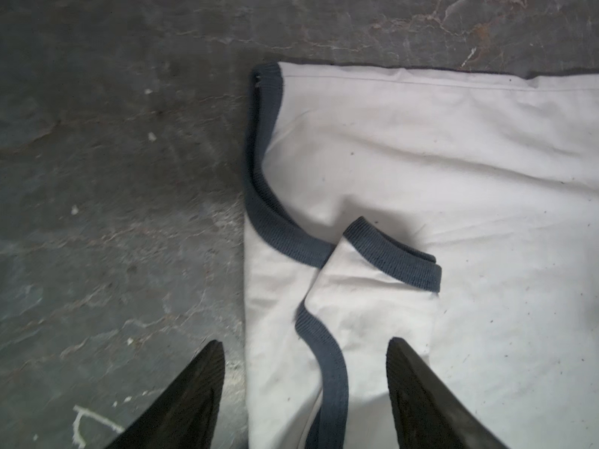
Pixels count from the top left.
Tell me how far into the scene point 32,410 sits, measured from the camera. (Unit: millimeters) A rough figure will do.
about 149 millimetres
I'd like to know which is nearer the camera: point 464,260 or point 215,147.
point 215,147
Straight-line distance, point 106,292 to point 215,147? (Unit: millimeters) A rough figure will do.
about 102 millimetres
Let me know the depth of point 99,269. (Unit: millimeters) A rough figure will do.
about 148 millimetres
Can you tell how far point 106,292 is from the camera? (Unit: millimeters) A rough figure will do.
about 150 millimetres
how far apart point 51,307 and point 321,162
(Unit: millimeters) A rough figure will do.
about 176 millimetres
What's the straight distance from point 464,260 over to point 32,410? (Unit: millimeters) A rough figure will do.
about 291 millimetres
